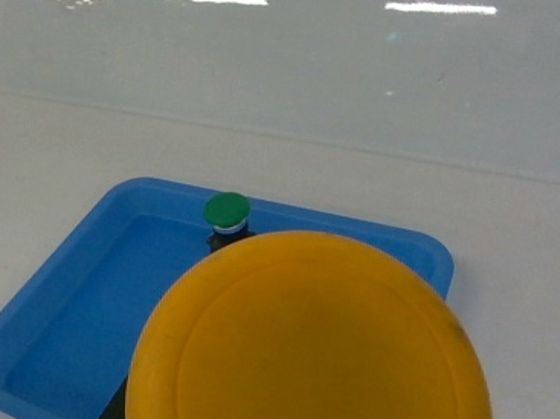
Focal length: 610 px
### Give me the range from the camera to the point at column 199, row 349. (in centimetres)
6.5 cm

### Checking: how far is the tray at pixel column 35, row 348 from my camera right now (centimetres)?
48.8 cm

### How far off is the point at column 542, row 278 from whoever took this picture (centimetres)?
50.2 cm

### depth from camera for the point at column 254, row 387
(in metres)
0.064 m

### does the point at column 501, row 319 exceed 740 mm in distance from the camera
no

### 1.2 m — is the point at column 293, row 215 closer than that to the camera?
yes

